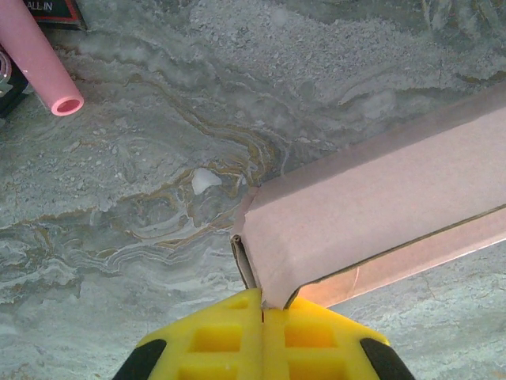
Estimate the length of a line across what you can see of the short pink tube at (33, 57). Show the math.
Actual span ≈ 2.5 cm
Opposite edges: (19, 67), (51, 47)
Span in pixels = sqrt((51 - 19)^2 + (67 - 47)^2) = 38 px
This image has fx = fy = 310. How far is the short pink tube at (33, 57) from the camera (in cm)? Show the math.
Distance from the camera = focal length * actual span / span in pixels = 310 * 2.5 / 38 = 20.4 cm
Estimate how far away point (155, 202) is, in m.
0.23
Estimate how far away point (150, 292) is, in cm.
23.3
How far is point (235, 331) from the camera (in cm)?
7.0
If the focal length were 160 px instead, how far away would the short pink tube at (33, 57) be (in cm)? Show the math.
Distance from the camera = focal length * actual span / span in pixels = 160 * 2.5 / 38 = 10.5 cm
